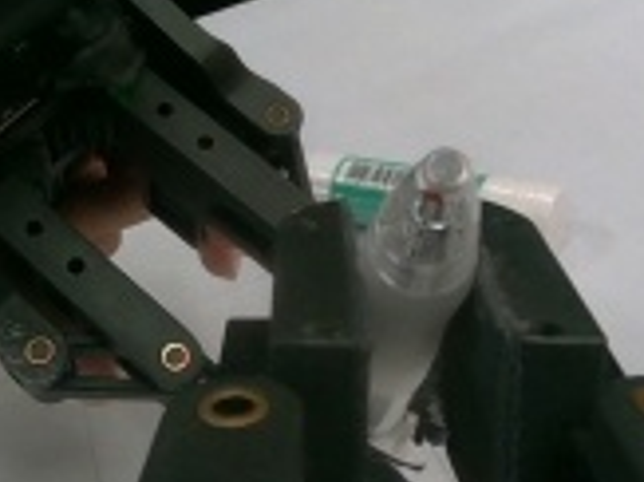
### Check if the surface at (543,57) is closer to camera than the surface at (444,337). Reply YES or NO.
NO

### What's the distance from my viewpoint to the surface at (33,17)? Answer in a sentence.
The depth at the surface at (33,17) is 153 mm.

### which is deeper the surface at (487,37) or the surface at (278,140)
Answer in a sentence.
Looking at the surface at (487,37) and the surface at (278,140), the one further back is the surface at (487,37).

### Which is farther out, the surface at (365,69) or the surface at (163,211)? Answer in a sentence.
From the camera's viewpoint, the farther of the surface at (365,69) and the surface at (163,211) is the surface at (365,69).

